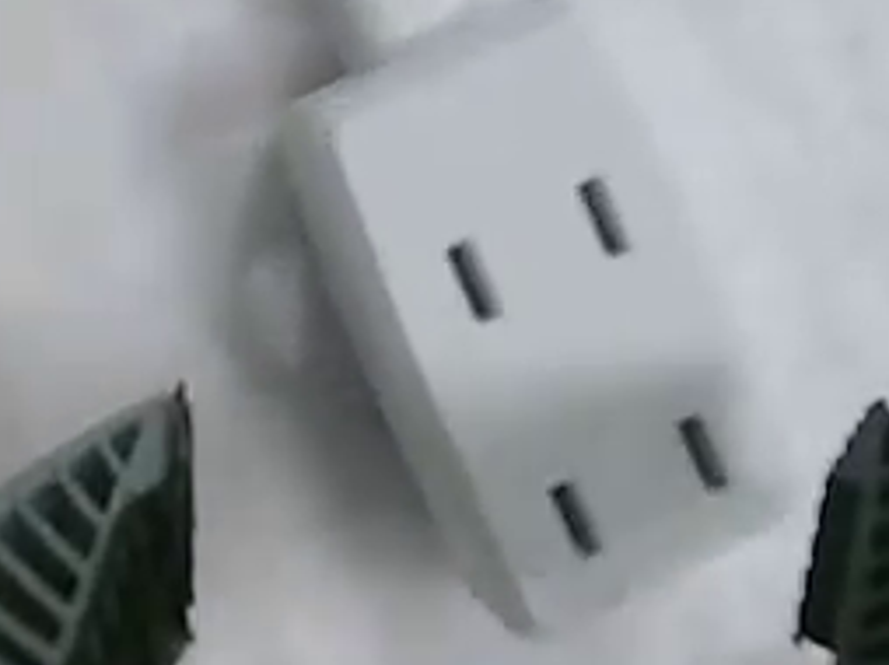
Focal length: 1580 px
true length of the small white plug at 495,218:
48 mm
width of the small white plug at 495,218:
28 mm
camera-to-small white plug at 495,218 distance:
125 mm
